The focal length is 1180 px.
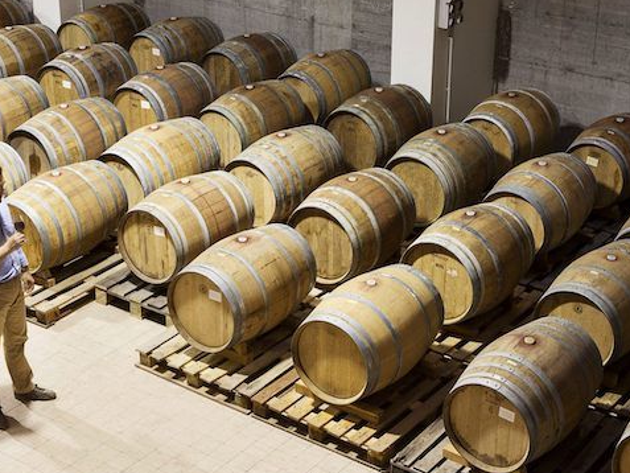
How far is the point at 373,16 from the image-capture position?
1311cm

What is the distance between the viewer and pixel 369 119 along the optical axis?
37.1 feet

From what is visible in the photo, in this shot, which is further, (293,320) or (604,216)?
(604,216)

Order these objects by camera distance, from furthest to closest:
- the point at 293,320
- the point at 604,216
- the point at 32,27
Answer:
the point at 32,27 > the point at 604,216 > the point at 293,320

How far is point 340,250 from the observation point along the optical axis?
9467mm

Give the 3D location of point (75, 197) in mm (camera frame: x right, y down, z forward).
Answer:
(-2036, -332, 10005)

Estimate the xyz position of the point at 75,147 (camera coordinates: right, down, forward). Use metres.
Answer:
(-2.27, -0.85, 11.14)

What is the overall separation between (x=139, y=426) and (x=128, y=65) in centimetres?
600

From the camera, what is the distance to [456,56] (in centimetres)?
1205

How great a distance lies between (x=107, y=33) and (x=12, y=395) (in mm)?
6631

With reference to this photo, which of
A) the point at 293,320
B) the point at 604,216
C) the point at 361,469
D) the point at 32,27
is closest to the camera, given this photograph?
the point at 361,469

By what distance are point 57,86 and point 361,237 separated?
5163 mm

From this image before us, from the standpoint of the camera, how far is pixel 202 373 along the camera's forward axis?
8872mm

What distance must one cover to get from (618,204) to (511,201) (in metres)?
1.98

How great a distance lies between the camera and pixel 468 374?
24.3 feet

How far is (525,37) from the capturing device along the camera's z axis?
12385 millimetres

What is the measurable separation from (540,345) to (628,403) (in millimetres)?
1340

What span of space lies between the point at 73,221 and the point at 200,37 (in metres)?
4.80

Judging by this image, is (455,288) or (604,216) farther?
(604,216)

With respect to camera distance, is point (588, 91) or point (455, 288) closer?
point (455, 288)

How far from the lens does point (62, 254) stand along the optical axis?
10.0 metres

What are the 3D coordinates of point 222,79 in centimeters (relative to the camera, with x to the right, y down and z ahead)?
(-105, -178, 1339)

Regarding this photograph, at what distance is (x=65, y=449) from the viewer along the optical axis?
816cm
